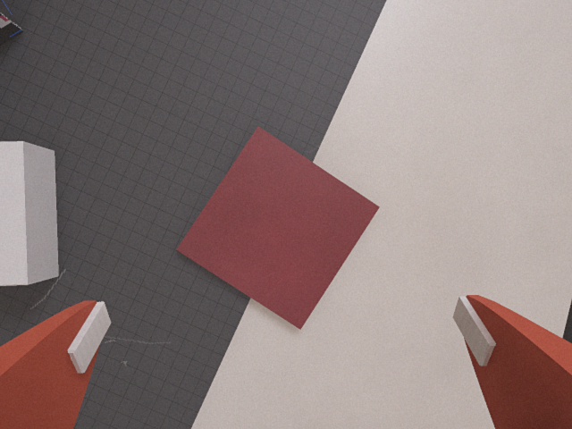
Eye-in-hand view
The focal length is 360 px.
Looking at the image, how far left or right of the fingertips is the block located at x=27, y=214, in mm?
About 119 millimetres to the left.
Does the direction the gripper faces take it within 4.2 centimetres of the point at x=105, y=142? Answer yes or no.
No.
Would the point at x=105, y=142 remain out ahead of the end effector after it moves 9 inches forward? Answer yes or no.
No.
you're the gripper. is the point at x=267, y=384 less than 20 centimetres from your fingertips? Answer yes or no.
Yes.
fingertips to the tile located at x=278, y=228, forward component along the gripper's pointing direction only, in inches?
Estimated 3.3 inches.
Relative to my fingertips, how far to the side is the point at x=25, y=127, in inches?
Best guess: 5.4 inches to the left.
